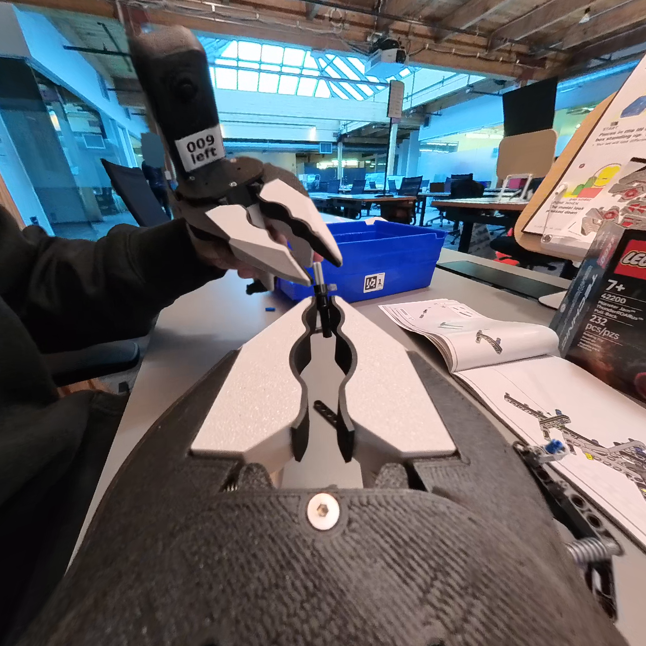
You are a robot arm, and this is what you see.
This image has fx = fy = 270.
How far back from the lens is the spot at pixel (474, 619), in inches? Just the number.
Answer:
1.5
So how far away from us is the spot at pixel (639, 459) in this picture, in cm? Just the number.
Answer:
19.0
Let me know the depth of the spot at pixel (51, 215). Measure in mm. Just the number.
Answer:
4129
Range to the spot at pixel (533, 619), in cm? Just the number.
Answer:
3.8
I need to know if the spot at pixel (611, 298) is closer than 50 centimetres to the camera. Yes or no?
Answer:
yes
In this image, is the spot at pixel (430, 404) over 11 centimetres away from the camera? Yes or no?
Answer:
no
